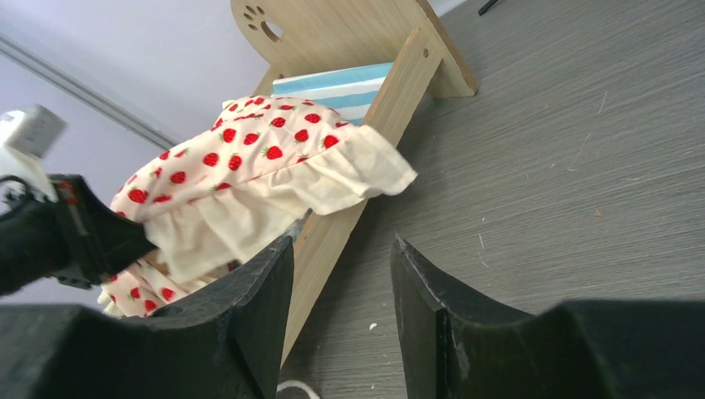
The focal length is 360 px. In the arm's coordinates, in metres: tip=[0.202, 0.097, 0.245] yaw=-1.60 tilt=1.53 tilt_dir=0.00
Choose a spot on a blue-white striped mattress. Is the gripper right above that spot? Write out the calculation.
Blue-white striped mattress: at (343, 89)
Spot straight below the gripper: (524, 359)
Offset right in the image ≈ -0.114 m
Offset up in the image ≈ 0.366 m
Image right, in the arm's axes = (cos(yaw), sin(yaw)) = (cos(-1.60), sin(-1.60)) = (-0.029, -1.000)
Image up, in the arm's axes = (-sin(yaw), cos(yaw)) = (1.000, -0.029)
Move = offset right × image right + offset up × image up = -0.114 × (-0.029, -1.000) + 0.366 × (1.000, -0.029) = (0.369, 0.103) m
Goal = tip + move = (0.202, 0.097) + (0.369, 0.103) = (0.571, 0.200) m
Distance to move = √(0.369² + 0.103²) = 0.383 m
Lined up (within 0.02 m)? 0.383 ≥ 0.02, so no
